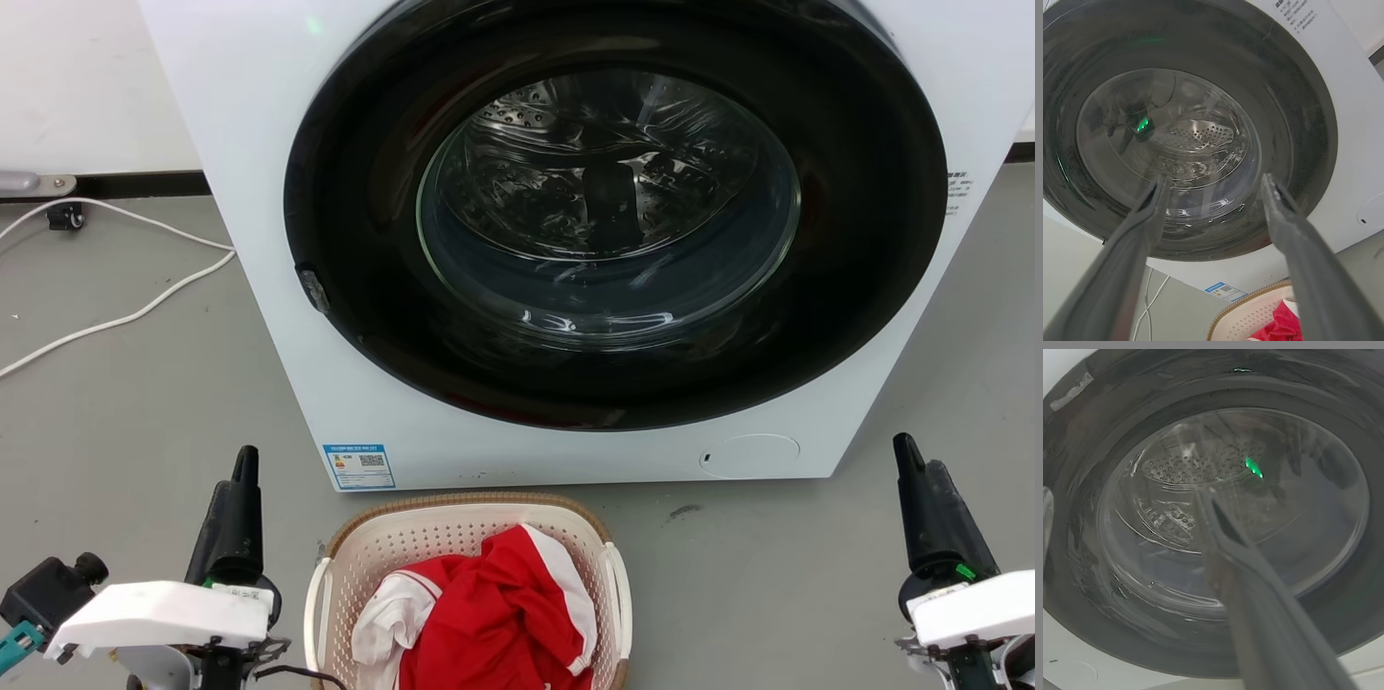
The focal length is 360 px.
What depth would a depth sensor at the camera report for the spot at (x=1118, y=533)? About 0.454 m
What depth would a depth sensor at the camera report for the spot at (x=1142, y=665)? About 0.536 m
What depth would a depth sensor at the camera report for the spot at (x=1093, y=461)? About 0.340 m
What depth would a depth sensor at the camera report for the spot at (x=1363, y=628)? About 0.515 m
